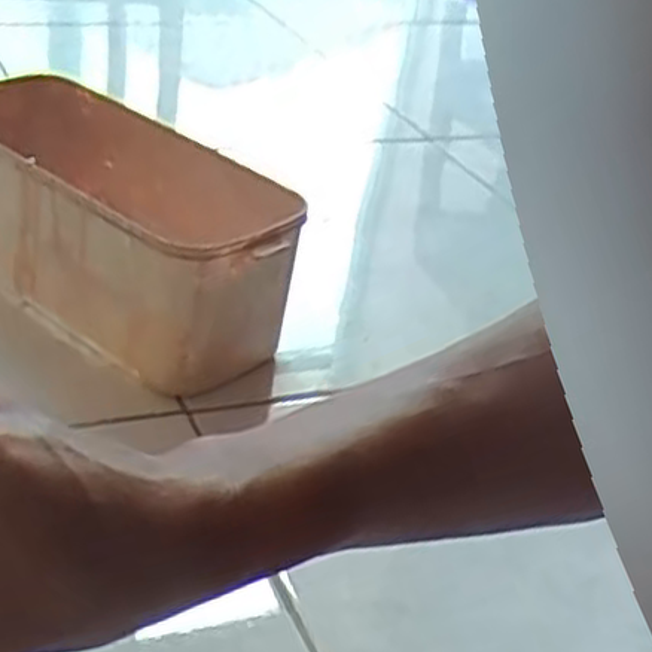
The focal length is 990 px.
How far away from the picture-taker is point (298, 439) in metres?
0.33

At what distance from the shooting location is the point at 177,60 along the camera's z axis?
1.96 meters

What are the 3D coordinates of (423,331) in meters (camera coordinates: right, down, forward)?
(0.074, 0.007, 0.790)

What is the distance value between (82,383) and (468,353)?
33.7cm

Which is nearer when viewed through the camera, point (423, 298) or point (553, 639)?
point (553, 639)

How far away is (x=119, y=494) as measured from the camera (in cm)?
27.9

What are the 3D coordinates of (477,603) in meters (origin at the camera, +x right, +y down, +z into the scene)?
(0.081, 0.148, 0.523)

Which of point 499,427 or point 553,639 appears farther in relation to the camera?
point 553,639

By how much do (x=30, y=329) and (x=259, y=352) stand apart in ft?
0.55

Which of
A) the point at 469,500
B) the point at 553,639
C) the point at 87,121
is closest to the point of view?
the point at 469,500

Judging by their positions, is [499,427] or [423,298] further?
[423,298]

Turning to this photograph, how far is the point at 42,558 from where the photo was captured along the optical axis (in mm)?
266

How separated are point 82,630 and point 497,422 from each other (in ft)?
0.52

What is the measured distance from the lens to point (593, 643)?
51.7cm

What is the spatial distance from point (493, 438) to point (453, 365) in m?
0.03

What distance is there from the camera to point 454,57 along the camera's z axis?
1.65 meters

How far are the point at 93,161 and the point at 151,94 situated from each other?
4.227 feet

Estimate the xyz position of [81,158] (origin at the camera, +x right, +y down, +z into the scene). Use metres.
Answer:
(-0.185, -0.124, 0.757)

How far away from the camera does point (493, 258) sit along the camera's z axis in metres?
0.88

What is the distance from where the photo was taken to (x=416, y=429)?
0.34 meters

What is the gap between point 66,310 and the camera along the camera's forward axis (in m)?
0.67

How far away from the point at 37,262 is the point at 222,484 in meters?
0.41

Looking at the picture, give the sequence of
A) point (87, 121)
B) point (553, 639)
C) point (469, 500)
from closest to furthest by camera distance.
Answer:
point (469, 500)
point (553, 639)
point (87, 121)
